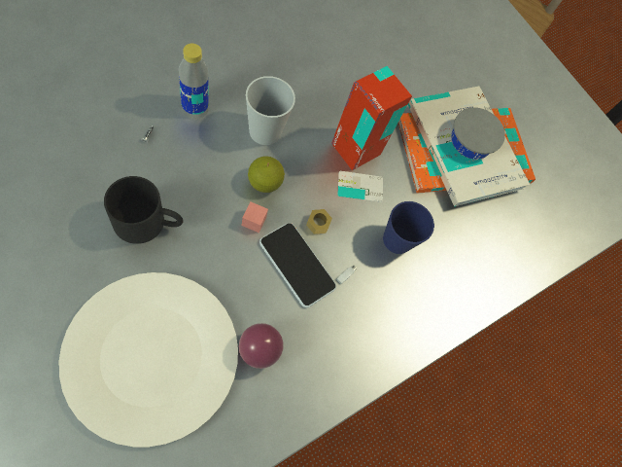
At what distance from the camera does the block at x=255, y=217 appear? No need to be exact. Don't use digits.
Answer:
ninety-five centimetres
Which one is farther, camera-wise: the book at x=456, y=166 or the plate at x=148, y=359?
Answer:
the book
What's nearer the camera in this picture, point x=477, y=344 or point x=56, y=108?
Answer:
point x=56, y=108
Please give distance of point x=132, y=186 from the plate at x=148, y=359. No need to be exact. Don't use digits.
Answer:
twenty-eight centimetres
